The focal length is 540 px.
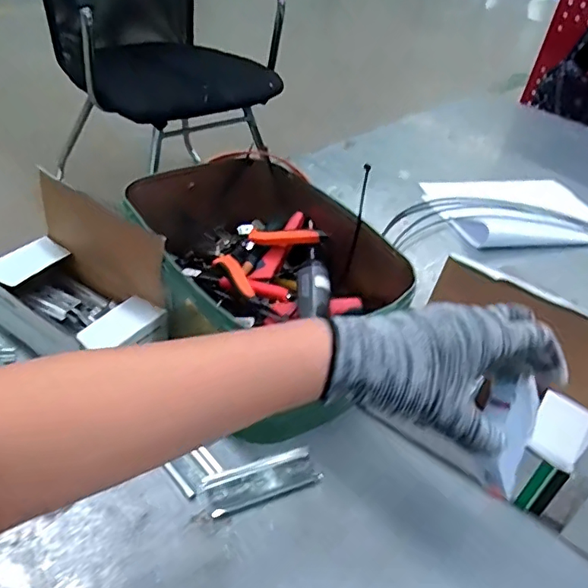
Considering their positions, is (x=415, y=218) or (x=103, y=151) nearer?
(x=415, y=218)

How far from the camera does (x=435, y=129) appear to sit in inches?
47.48

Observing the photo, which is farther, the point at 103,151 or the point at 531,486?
the point at 103,151

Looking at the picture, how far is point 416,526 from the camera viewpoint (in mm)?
476

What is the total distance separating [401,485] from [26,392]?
1.191 feet

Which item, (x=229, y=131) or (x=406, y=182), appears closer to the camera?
(x=406, y=182)

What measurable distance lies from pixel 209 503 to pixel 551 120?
124.3cm

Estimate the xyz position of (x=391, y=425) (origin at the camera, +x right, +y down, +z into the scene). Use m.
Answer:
(0.101, 0.137, 0.558)

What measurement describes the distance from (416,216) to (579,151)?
20.44 inches

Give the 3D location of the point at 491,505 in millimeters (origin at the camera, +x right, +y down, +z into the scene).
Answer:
(189, 202, 515)

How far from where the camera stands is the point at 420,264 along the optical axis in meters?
0.791

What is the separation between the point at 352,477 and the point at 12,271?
15.57 inches

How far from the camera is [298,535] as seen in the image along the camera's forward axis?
1.457 feet

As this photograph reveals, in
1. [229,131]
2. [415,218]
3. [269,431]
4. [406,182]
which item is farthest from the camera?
[229,131]

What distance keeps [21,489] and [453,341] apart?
0.819 ft

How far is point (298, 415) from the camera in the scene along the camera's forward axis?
53.8 centimetres

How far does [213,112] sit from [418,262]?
73.5 centimetres

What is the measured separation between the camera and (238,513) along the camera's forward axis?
0.452m

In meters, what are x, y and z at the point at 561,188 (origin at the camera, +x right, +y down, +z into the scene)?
(0.506, -0.199, 1.020)

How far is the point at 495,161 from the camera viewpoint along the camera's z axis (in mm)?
1114

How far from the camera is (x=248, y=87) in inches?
50.80

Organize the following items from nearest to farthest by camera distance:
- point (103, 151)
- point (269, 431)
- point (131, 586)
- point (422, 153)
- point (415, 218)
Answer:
1. point (131, 586)
2. point (269, 431)
3. point (415, 218)
4. point (422, 153)
5. point (103, 151)

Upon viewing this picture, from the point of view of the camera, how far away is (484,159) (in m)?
1.110
